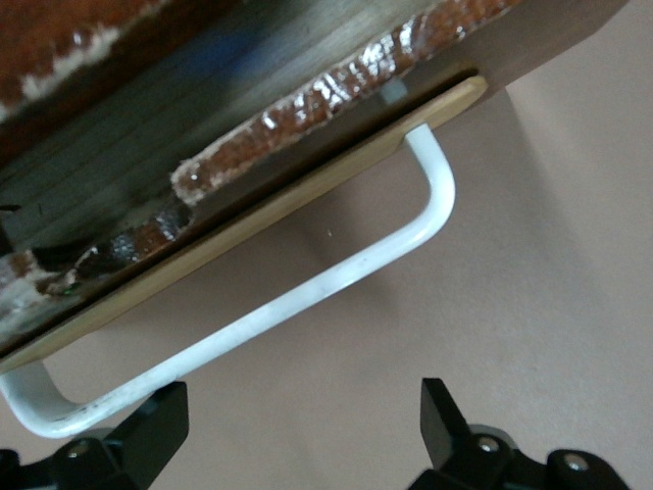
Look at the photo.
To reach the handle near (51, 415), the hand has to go left.
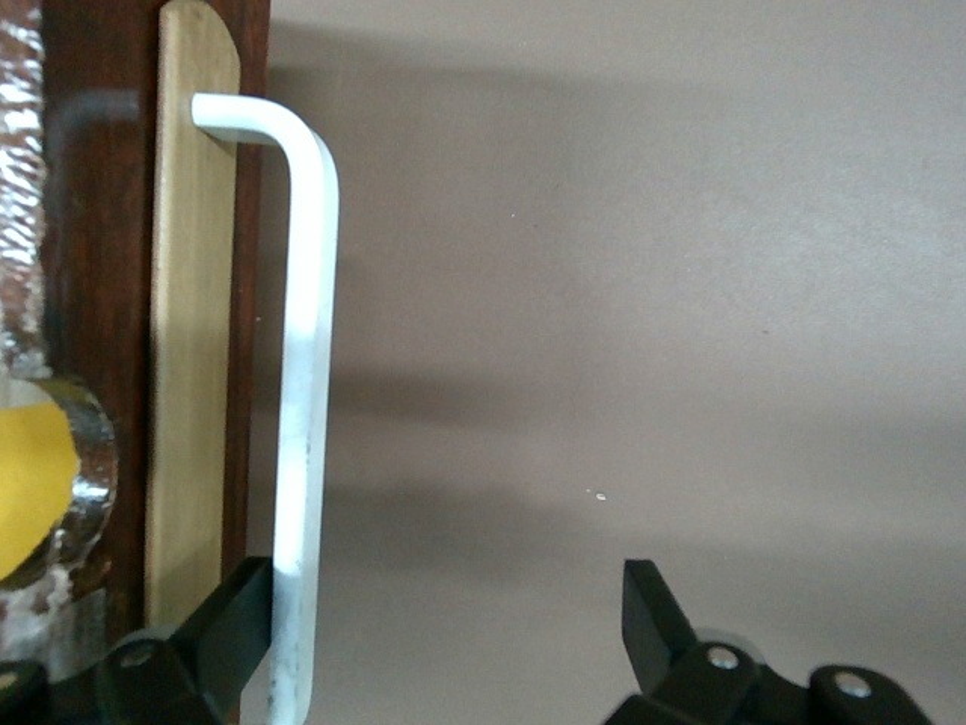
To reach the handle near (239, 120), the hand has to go left.
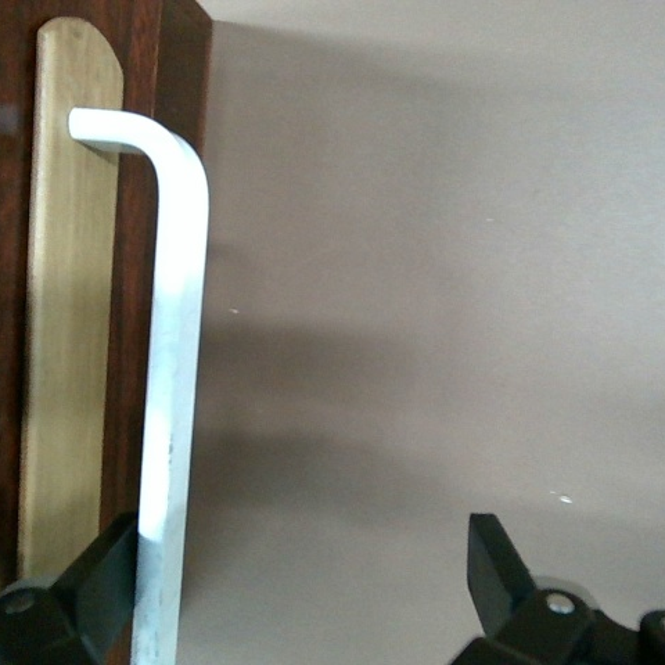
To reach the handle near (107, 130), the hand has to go left.
